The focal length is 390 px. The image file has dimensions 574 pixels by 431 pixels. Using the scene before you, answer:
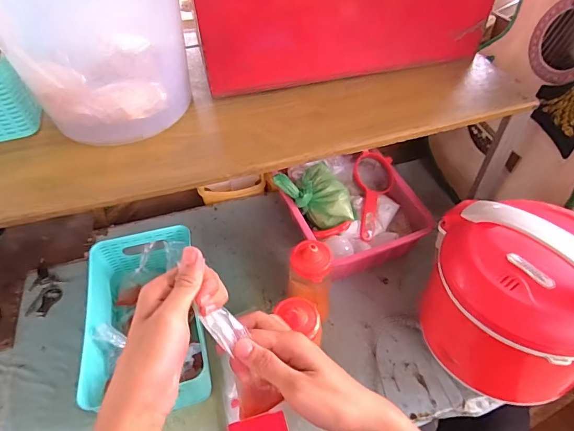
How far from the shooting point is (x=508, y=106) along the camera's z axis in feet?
1.802

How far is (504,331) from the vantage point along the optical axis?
0.458m

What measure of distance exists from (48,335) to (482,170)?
0.787 meters

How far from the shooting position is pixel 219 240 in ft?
2.576

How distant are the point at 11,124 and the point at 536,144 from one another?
79.2 cm

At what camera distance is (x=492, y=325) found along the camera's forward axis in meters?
0.463

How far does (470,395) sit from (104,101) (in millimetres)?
654

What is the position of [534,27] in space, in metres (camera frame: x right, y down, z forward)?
(0.392, -0.297, 0.624)

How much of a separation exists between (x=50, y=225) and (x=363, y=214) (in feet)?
2.039

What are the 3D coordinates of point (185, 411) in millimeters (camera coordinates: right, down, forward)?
(-148, 286, 575)

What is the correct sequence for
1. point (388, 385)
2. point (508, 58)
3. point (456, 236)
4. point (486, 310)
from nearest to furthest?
1. point (486, 310)
2. point (456, 236)
3. point (388, 385)
4. point (508, 58)

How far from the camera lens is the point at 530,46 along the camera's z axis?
2.078ft

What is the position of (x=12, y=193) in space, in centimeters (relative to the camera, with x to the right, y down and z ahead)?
(-34.6, -2.8, 49.8)

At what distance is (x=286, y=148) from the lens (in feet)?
1.732

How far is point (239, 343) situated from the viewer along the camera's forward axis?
33.6 cm

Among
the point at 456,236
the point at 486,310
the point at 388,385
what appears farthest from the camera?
the point at 388,385

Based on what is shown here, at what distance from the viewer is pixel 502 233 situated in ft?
1.638

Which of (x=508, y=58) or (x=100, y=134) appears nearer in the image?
(x=100, y=134)

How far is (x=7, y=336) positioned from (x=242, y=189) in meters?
0.514

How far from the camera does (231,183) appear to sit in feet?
2.939

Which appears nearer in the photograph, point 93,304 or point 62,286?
point 93,304

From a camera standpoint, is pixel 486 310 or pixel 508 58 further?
pixel 508 58

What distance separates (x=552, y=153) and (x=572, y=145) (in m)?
0.032
